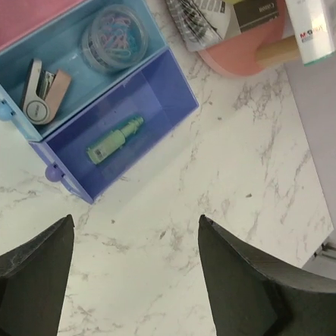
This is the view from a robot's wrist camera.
Operator: What is the remaining forward travel for the fingers to reach the purple-blue bin at (163, 95)?
Robot: 24.3 centimetres
Operator: Does the ray from the fingers go within 4 centimetres of the purple-blue bin at (163, 95)? Answer yes or no.
Robot: No
